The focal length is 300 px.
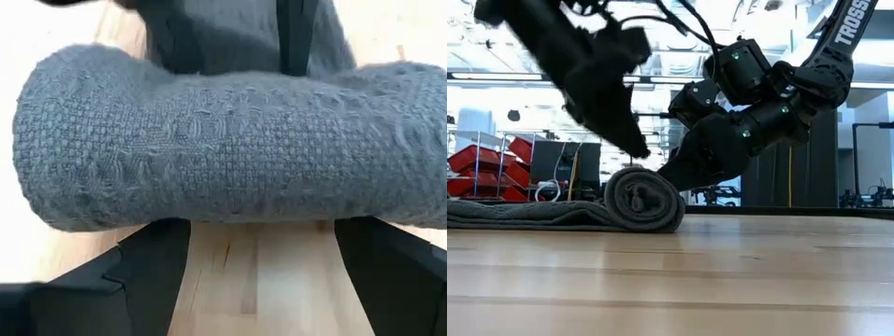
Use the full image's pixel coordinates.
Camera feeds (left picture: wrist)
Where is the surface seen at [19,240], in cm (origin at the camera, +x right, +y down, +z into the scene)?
(-8.7, 3.1, 13.2)

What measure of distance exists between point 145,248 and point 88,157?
0.080ft

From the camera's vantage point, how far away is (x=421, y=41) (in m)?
0.177

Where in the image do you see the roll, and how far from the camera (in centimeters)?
(258,140), 6.7 centimeters

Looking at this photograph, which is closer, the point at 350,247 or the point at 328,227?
the point at 350,247

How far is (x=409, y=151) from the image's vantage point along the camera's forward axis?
2.56 inches

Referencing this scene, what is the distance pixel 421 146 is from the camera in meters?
0.065

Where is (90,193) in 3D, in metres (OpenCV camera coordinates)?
(-0.030, 0.006, 0.070)

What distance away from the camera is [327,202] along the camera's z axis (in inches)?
2.77

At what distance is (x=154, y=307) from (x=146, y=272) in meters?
0.012

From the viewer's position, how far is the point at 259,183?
6.7cm

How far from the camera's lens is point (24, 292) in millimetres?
35

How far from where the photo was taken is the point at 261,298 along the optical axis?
116mm

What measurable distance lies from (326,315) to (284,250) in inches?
1.11

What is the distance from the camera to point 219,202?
0.070 m

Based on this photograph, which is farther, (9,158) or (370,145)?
(9,158)

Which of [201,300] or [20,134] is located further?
[201,300]
